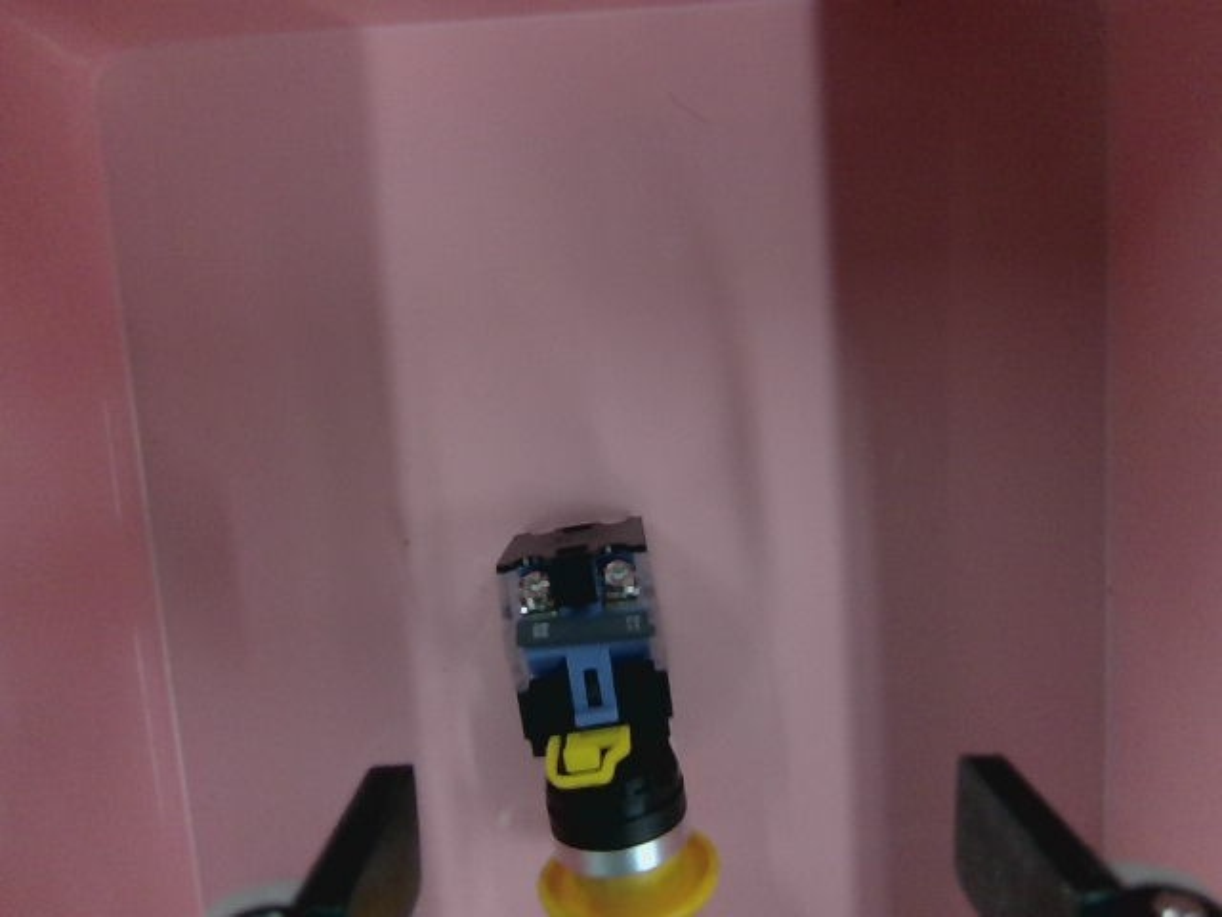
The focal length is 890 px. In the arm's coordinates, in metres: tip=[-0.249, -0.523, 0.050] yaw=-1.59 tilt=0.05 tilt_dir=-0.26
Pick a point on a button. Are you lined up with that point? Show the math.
Button: at (583, 726)
Where the gripper would land: (676, 754)
Error right in the image ~ -0.018 m
Error up in the image ~ 0.009 m
Image right, in the arm's axes = (cos(yaw), sin(yaw)) = (cos(-1.59), sin(-1.59)) = (-0.019, -1.000)
Image up, in the arm's axes = (-sin(yaw), cos(yaw)) = (1.000, -0.019)
Move = error right * image right + error up * image up = -0.018 * (-0.019, -1.000) + 0.009 * (1.000, -0.019) = (0.009, 0.018) m
Target = tip + move = (-0.249, -0.523) + (0.009, 0.018) = (-0.240, -0.505) m
Length of the move = sqrt(0.009**2 + 0.018**2) = 0.02012 m
Lined up (within 0.02 m)? 0.02012 >= 0.02, so no
